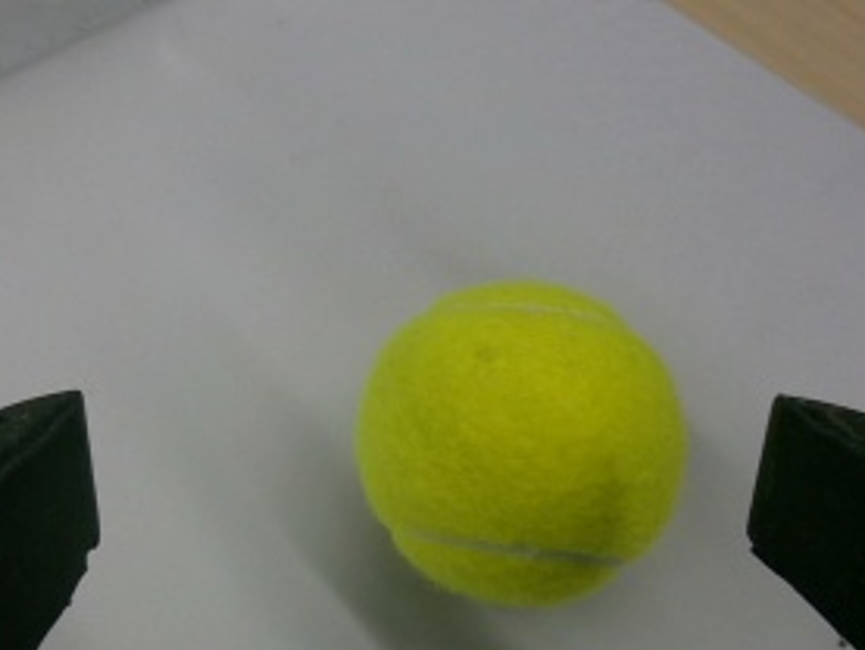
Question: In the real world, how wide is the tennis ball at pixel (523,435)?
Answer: 60 mm, roughly.

